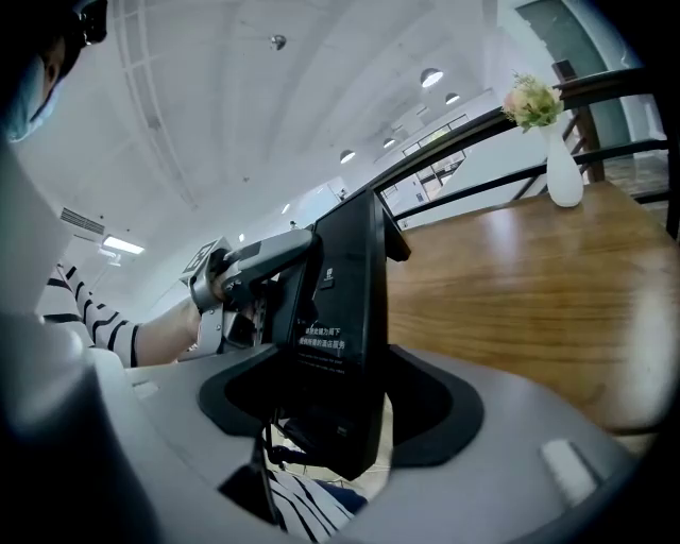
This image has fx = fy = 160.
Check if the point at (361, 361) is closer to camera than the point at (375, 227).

yes

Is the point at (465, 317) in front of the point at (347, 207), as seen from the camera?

no

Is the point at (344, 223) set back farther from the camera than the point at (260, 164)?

no

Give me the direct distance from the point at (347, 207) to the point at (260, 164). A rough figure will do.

About 565 cm apart.

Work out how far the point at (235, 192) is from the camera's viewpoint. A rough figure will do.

Roughly 426 cm from the viewpoint.

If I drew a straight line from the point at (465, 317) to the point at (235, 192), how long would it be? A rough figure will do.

Close to 586 cm.

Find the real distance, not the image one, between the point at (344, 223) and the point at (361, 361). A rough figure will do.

approx 11 cm

